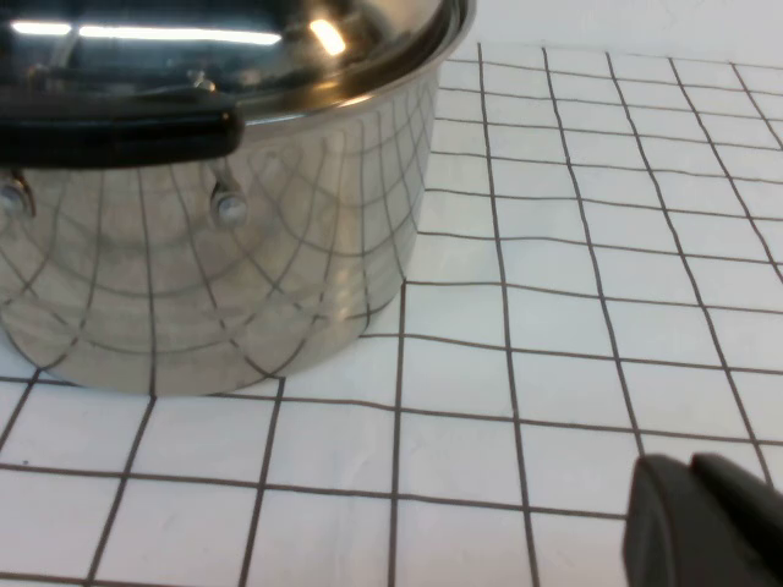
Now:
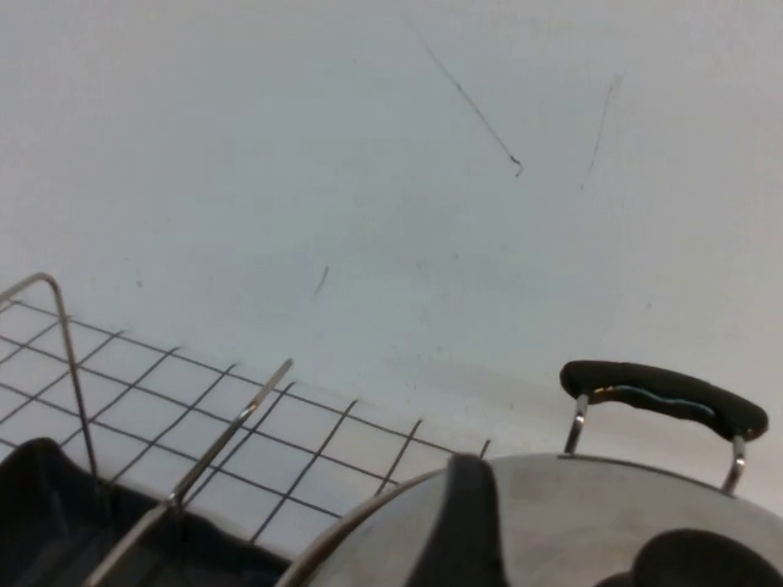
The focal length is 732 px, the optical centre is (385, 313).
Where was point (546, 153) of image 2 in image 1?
out of view
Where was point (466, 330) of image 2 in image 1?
out of view
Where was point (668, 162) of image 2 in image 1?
out of view
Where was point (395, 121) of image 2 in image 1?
out of view
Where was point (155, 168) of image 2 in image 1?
out of view
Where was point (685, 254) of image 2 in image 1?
out of view
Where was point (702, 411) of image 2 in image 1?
out of view
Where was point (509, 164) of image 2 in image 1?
out of view
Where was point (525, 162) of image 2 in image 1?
out of view
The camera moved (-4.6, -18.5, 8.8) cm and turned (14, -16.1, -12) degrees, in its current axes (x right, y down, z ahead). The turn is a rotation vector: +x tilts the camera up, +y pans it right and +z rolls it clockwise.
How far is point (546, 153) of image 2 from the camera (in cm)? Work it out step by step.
Match in image 1: out of view, so can't triangulate
Depth by eye ≈ 40.6 cm
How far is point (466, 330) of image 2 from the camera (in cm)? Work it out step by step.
Match in image 1: out of view, so can't triangulate
Depth by eye ≈ 47.8 cm
